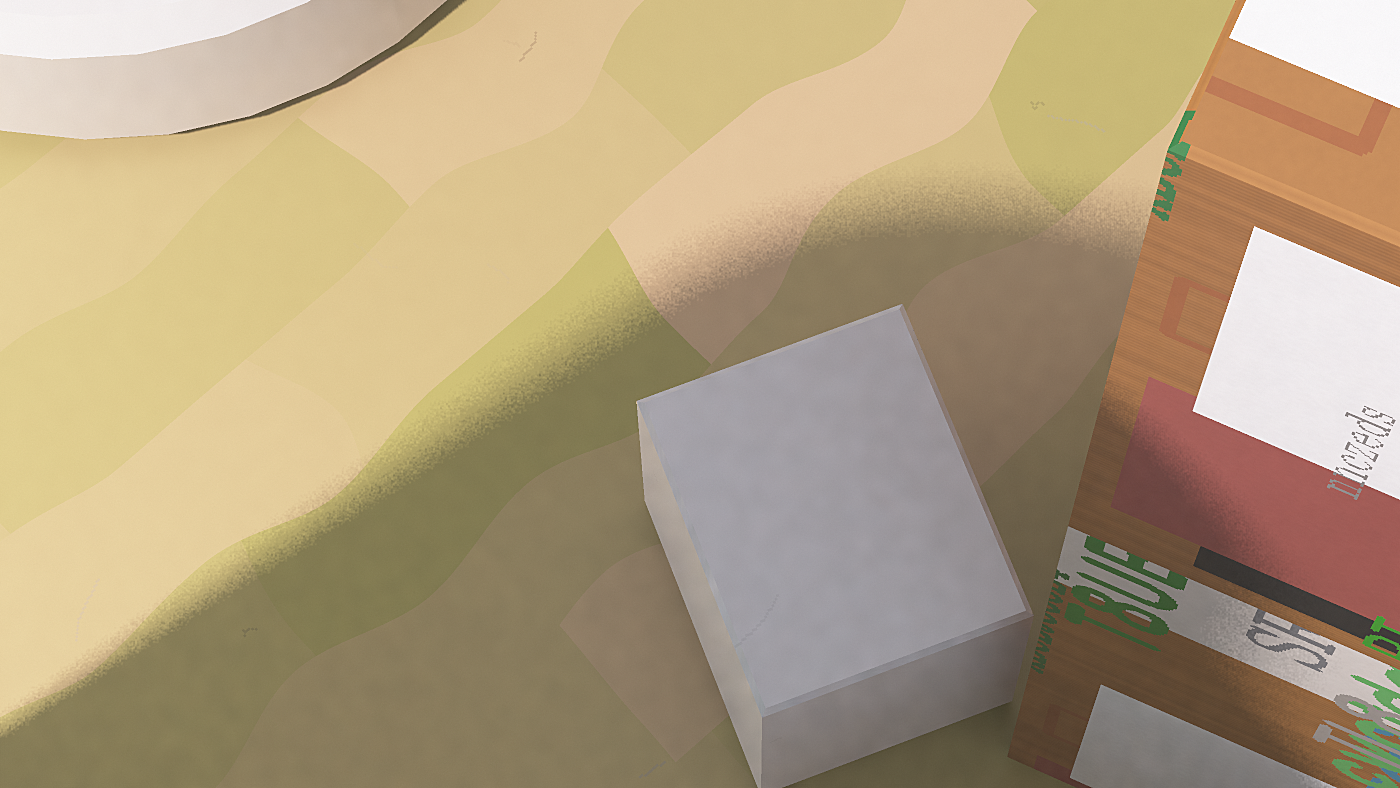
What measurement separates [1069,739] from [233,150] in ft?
0.45

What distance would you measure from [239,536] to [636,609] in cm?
5.1

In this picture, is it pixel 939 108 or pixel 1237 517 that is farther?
pixel 939 108

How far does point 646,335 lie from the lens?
1.754 feet

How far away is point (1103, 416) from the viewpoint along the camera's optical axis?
15.07 inches

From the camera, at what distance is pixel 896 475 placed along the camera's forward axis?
484mm

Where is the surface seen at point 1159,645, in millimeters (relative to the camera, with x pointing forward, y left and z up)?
(442, -49, -27)

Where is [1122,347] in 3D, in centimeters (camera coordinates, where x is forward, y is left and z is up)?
(36.4, -3.7, 0.4)

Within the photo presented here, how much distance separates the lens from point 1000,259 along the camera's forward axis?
0.54 m

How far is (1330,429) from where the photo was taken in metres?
0.36

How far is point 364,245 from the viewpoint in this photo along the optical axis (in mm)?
539

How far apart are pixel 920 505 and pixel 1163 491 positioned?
9.0cm

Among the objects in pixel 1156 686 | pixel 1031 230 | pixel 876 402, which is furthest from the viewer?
pixel 1031 230

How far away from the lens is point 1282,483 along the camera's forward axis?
0.38m

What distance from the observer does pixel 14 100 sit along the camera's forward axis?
0.53 metres

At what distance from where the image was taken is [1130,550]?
1.366ft

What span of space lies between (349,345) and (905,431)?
86 mm

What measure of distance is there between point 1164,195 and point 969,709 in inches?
7.63

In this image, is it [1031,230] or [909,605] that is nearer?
[909,605]

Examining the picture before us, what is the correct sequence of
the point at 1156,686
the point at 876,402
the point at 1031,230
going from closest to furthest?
the point at 1156,686 < the point at 876,402 < the point at 1031,230

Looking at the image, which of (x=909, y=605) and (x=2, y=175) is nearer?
(x=909, y=605)

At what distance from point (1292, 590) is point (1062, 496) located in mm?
123

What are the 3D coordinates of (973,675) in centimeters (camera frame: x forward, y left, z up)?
(49.7, -3.3, -3.4)
